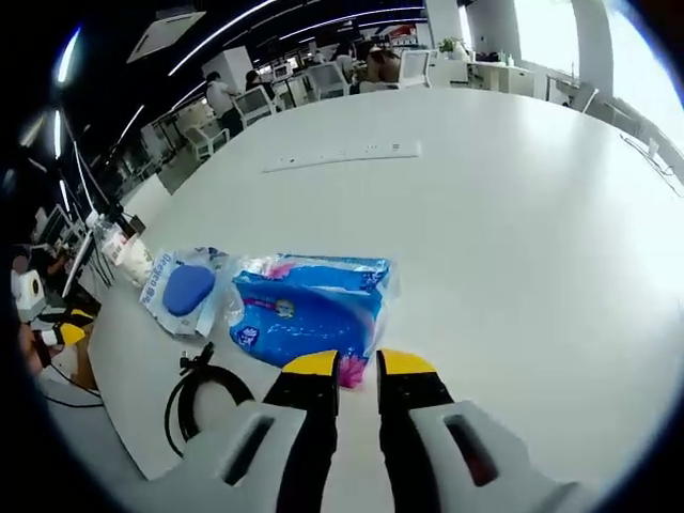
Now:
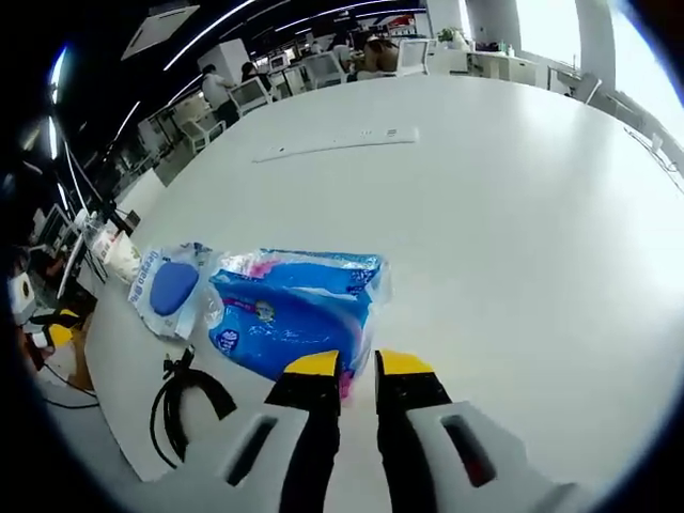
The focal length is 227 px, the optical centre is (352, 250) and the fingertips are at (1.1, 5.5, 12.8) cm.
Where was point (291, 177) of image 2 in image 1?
[301, 188]
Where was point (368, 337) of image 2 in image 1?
[380, 330]
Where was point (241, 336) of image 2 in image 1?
[261, 333]
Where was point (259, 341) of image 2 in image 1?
[279, 337]
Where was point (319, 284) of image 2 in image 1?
[335, 284]
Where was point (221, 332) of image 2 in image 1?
[242, 329]
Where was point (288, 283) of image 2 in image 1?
[307, 283]
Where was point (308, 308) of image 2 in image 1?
[327, 304]
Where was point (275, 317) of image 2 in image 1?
[294, 314]
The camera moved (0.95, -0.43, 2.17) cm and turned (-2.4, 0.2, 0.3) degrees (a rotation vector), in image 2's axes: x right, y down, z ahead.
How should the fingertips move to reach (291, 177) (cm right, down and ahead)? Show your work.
In image 1: (301, 188)
Lens distortion: small
Without the rotation = (301, 188) rotated by (2.4, -0.2, -0.3) degrees = (299, 178)
Parallax in x = 299 - 291 = 8 px, too small to triangulate
Estimated depth ≈ 29.6 cm
Right of the camera ≈ -8.4 cm
Down from the camera ≈ -10.1 cm
Offset = (right, down, depth) - fingertips = (-8.4, -10.1, 29.6) - (1.1, 5.5, 12.8) = (-9.5, -15.6, 16.8) cm
If I closed now, would that point be between the fingertips? no
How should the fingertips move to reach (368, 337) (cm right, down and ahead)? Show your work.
In image 1: (380, 330)
Lens distortion: small
Without the rotation = (380, 330) rotated by (2.4, -0.2, -0.3) degrees = (379, 319)
Parallax in y = 319 - 337 = -18 px
Pixels from centre = 319 - 250 = 69 px
Depth = (focal length * move down - pixels from centre * move ahead) / parallax = (227 * (-0.43) - 69 * 2.17) / (-18) = (-97.61 - 149.73) / (-18) = -247.34 / (-18) = 13.7 cm
Right of the camera ≈ 1.0 cm
Down from the camera ≈ 5.6 cm
Offset = (right, down, depth) - fingertips = (1.0, 5.6, 13.7) - (1.1, 5.5, 12.8) = (-0.1, 0.1, 0.9) cm
If I closed now, would that point be between the fingertips? maybe
